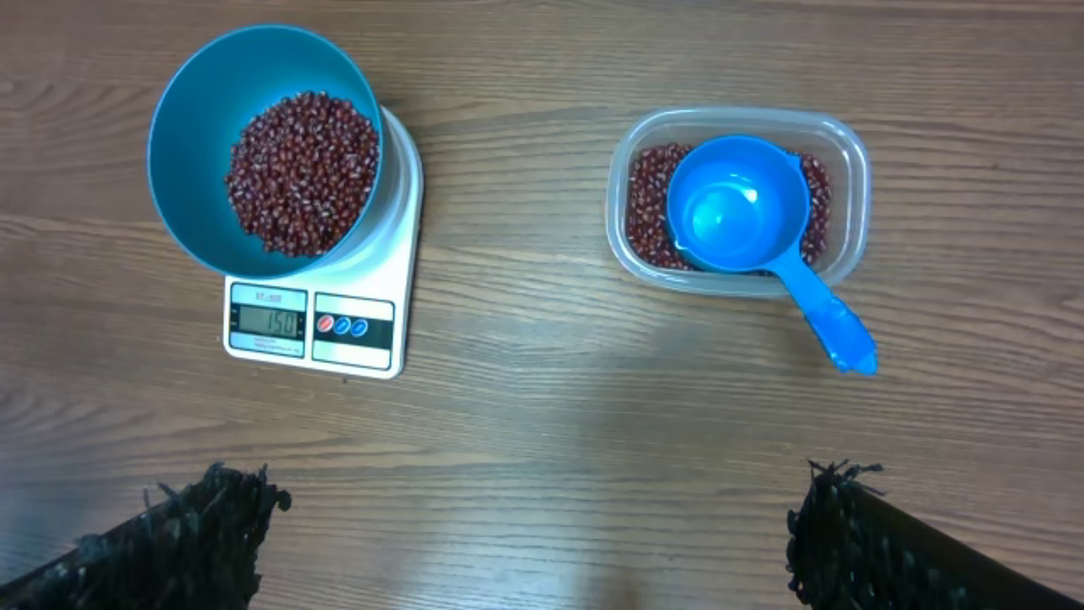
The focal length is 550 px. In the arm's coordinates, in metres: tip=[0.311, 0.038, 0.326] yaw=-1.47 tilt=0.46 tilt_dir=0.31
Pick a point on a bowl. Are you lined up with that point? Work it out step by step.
Bowl: at (268, 61)
Spot straight below the gripper: (583, 358)
Offset right in the picture ≈ -0.222 m
Offset up in the picture ≈ 0.210 m
Picture right, in the arm's axes = (cos(yaw), sin(yaw)) = (cos(-1.47), sin(-1.47)) = (0.101, -0.995)
Picture up, in the arm's axes = (-sin(yaw), cos(yaw)) = (0.995, 0.101)
Move = offset right · picture right + offset up · picture up = -0.222 · (0.101, -0.995) + 0.210 · (0.995, 0.101) = (0.187, 0.242) m
Target = tip + move = (0.311, 0.038) + (0.187, 0.242) = (0.498, 0.280) m
Distance to move = √(0.187² + 0.242²) = 0.306 m
Lined up (within 0.02 m)? 0.306 ≥ 0.02, so no
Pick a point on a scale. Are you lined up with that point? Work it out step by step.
Scale: at (317, 321)
Spot straight below the gripper: (583, 358)
Offset right in the picture ≈ -0.210 m
Offset up in the picture ≈ 0.026 m
Picture right, in the arm's axes = (cos(yaw), sin(yaw)) = (cos(-1.47), sin(-1.47)) = (0.101, -0.995)
Picture up, in the arm's axes = (-sin(yaw), cos(yaw)) = (0.995, 0.101)
Move = offset right · picture right + offset up · picture up = -0.210 · (0.101, -0.995) + 0.026 · (0.995, 0.101) = (0.005, 0.212) m
Target = tip + move = (0.311, 0.038) + (0.005, 0.212) = (0.316, 0.250) m
Distance to move = √(0.005² + 0.212²) = 0.212 m
Lined up (within 0.02 m)? 0.212 ≥ 0.02, so no
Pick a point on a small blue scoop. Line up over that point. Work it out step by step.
Small blue scoop: at (739, 192)
Spot straight below the gripper: (583, 358)
Offset right in the picture ≈ 0.110 m
Offset up in the picture ≈ 0.122 m
Picture right, in the arm's axes = (cos(yaw), sin(yaw)) = (cos(-1.47), sin(-1.47)) = (0.101, -0.995)
Picture up, in the arm's axes = (-sin(yaw), cos(yaw)) = (0.995, 0.101)
Move = offset right · picture right + offset up · picture up = 0.110 · (0.101, -0.995) + 0.122 · (0.995, 0.101) = (0.133, -0.097) m
Target = tip + move = (0.311, 0.038) + (0.133, -0.097) = (0.444, -0.059) m
Distance to move = √(0.133² + (-0.097)²) = 0.165 m
Lined up to begin with (within 0.02 m)? 0.165 ≥ 0.02, so no
